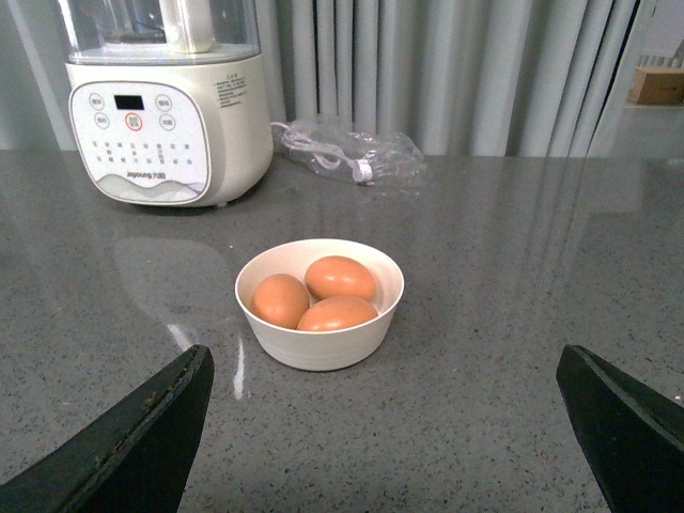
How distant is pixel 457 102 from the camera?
689mm

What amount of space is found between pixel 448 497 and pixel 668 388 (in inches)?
6.83

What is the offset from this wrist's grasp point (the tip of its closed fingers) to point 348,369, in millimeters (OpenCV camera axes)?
(-4, 51, 189)

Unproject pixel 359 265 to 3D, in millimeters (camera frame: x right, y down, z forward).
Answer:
(13, 3, 331)

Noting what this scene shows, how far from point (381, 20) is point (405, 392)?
0.555 meters

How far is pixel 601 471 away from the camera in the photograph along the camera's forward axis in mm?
85

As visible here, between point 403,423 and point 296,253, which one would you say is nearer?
point 403,423

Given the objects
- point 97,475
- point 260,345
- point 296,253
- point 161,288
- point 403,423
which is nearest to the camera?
point 97,475

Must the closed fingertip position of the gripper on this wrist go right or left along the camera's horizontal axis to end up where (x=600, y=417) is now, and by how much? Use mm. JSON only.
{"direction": "right", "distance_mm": 44}

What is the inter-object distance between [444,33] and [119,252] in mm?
535

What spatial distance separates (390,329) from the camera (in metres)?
0.327

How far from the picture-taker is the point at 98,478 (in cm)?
6.3

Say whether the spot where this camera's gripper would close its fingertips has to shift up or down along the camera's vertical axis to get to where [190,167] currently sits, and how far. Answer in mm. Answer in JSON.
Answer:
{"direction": "up", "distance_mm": 124}

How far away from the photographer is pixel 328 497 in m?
0.213

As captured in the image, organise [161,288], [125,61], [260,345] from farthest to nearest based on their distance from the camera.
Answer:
1. [125,61]
2. [161,288]
3. [260,345]

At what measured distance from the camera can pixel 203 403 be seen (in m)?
0.097

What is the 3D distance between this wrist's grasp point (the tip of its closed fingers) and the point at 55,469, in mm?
64

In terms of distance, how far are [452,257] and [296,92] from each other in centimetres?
40.7

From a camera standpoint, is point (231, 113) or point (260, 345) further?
point (231, 113)

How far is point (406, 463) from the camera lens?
0.752 ft

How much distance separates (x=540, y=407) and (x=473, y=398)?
0.130 feet

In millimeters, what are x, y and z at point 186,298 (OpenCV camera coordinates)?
(-134, 32, 364)

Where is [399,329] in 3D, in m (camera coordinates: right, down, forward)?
(0.043, 0.052, 0.327)

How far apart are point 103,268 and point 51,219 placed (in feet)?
0.540

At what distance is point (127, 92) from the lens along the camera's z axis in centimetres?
42.1

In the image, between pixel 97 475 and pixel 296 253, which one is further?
pixel 296 253

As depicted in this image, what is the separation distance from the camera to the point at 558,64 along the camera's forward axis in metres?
0.631
